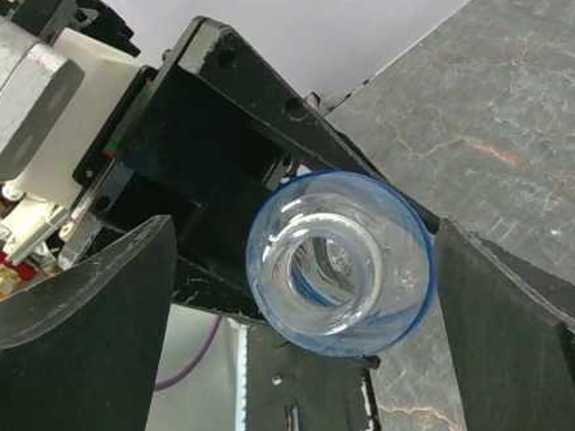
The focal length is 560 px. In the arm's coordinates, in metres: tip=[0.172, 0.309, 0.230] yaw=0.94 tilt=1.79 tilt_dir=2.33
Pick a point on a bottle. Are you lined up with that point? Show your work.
Bottle: at (349, 218)
Where the gripper would land if it went straight down: (377, 293)
Offset right in the image ≈ 0.006 m (measured in the arm's xy plane; from this camera angle, the point appears left of the landing spot)
Offset up in the image ≈ 0.011 m
Image right, in the arm's axes = (cos(yaw), sin(yaw)) = (cos(0.94), sin(0.94)) = (0.590, 0.808)
Image up, in the arm's axes = (-sin(yaw), cos(yaw)) = (-0.808, 0.590)
Move = offset right × image right + offset up × image up = 0.006 × (0.590, 0.808) + 0.011 × (-0.808, 0.590) = (-0.005, 0.011) m
Goal = tip + move = (0.172, 0.309) + (-0.005, 0.011) = (0.167, 0.320) m
Length of the move = √((-0.005)² + 0.011²) = 0.012 m
Lined up (within 0.02 m)? 0.012 < 0.02, so yes
